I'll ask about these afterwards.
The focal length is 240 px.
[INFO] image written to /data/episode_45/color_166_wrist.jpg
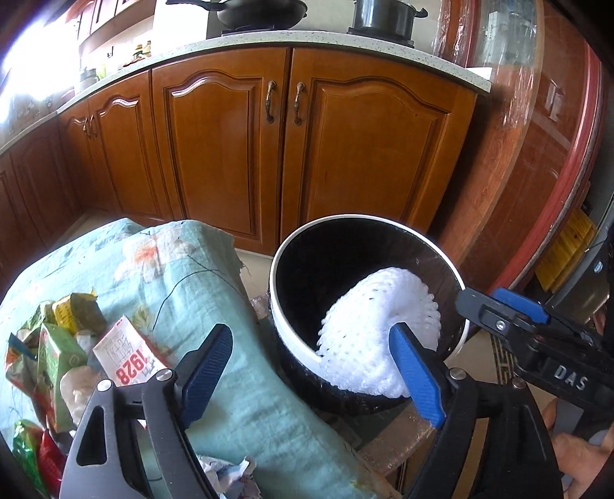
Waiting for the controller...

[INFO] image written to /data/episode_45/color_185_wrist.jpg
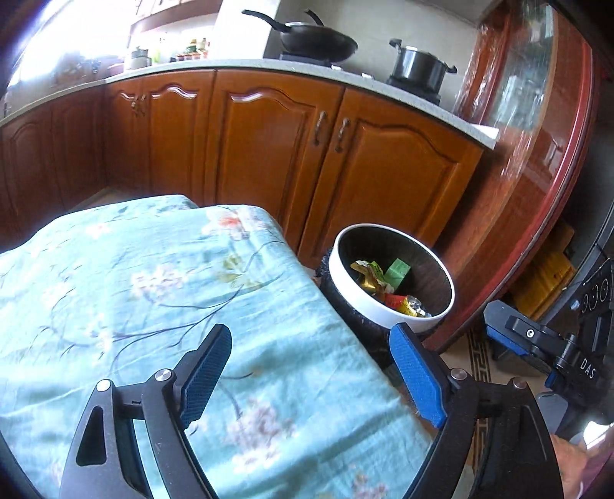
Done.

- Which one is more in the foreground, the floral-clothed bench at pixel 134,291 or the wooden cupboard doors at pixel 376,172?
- the floral-clothed bench
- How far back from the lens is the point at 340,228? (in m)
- 0.812 m
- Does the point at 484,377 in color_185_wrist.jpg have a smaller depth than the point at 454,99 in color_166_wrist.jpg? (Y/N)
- N
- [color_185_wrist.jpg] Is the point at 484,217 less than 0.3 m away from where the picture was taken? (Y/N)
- N
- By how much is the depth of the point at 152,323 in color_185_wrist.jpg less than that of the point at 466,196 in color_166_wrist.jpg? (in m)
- 0.348 m
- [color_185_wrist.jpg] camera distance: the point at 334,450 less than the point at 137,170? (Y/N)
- Y
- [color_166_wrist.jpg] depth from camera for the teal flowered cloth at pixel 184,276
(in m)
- 0.218 m
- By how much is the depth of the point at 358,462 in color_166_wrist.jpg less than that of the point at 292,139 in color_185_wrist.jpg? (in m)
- 0.535 m
